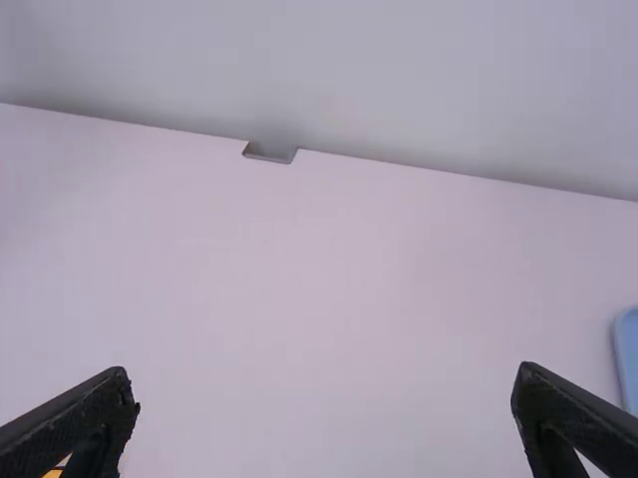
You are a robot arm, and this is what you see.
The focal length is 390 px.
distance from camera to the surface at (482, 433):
28 cm.
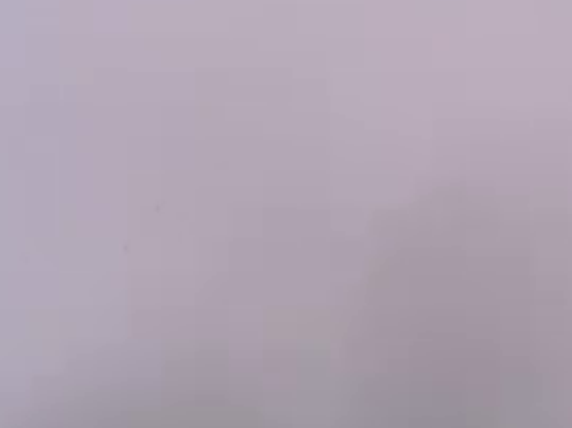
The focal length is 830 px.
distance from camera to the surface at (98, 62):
20 cm.
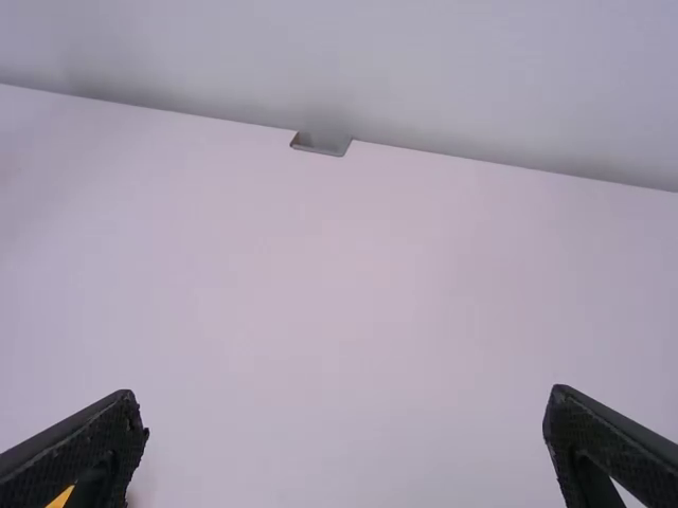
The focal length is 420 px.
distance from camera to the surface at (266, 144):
47 cm.
